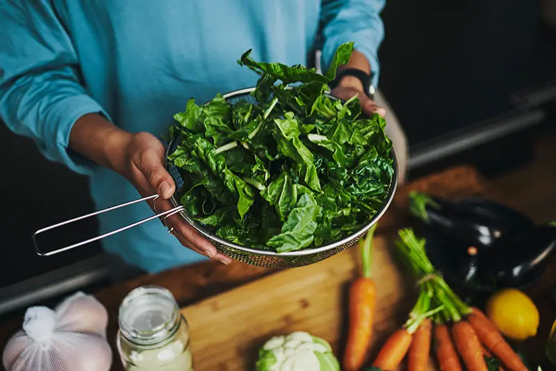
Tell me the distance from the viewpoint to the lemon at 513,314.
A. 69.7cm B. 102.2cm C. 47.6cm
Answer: B. 102.2cm
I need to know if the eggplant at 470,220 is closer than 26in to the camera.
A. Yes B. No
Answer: B. No
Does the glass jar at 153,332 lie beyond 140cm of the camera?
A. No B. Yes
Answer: A. No
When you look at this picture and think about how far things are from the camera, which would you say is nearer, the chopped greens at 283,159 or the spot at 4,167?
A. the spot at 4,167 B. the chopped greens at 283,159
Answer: B. the chopped greens at 283,159
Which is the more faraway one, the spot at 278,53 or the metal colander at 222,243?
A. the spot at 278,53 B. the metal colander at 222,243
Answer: A. the spot at 278,53
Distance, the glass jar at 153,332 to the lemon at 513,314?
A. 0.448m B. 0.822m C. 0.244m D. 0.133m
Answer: A. 0.448m
